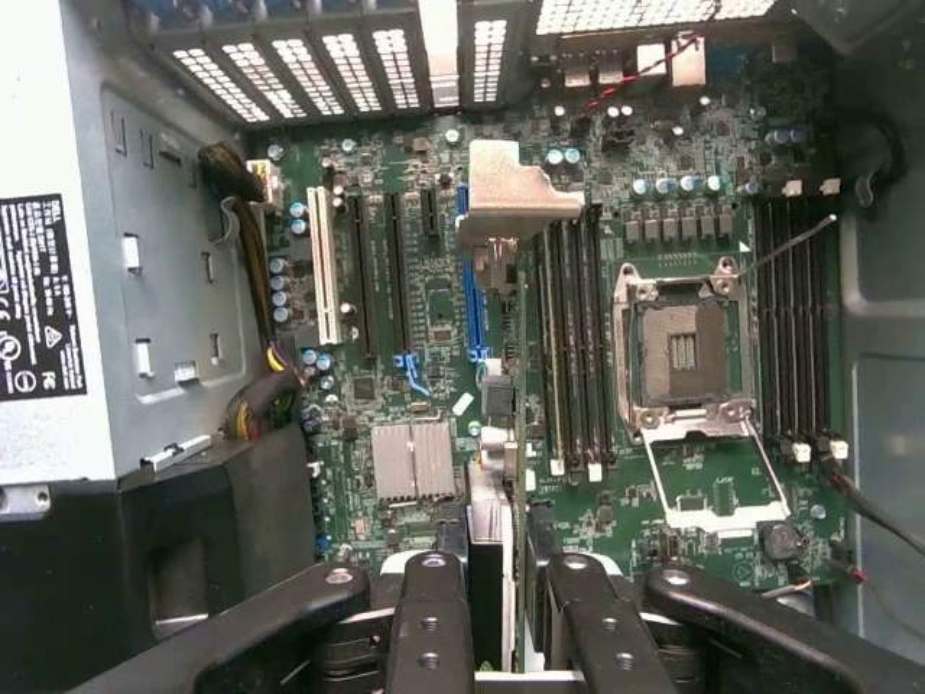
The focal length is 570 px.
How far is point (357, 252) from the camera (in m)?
0.32
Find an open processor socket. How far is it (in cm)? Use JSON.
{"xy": [680, 339], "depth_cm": 32.1}
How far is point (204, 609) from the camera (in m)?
0.21
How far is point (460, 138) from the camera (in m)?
0.32
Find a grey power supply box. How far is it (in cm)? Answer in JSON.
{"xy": [59, 291], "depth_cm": 18.1}
